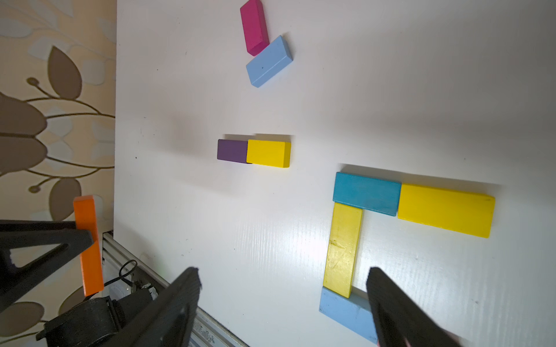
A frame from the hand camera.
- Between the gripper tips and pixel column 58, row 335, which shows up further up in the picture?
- the gripper tips
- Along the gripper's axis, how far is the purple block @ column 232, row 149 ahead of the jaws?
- 197mm
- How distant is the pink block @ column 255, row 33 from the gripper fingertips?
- 270mm
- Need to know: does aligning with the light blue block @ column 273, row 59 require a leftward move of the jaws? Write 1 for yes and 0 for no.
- 1
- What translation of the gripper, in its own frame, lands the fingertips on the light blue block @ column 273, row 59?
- left 11mm, up 96mm and forward 207mm
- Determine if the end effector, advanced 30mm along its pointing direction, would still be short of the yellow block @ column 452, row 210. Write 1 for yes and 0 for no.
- 1
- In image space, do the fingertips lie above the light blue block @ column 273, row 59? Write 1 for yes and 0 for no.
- 0
